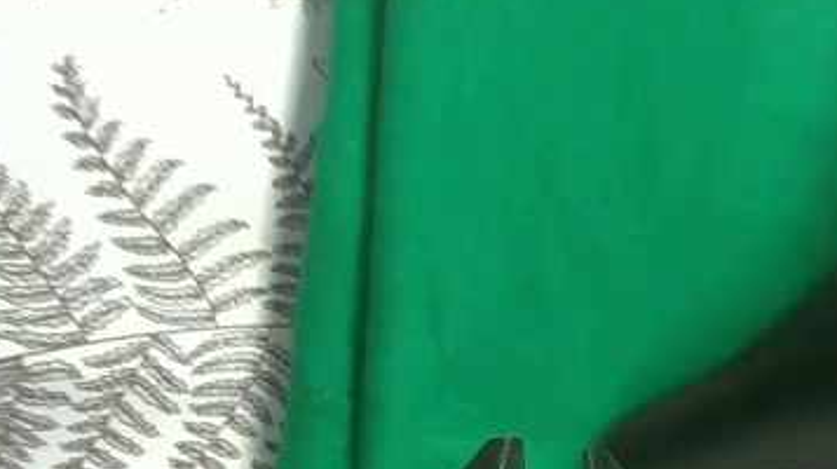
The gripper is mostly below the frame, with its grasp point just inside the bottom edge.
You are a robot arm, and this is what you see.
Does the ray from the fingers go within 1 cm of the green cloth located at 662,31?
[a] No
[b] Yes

a

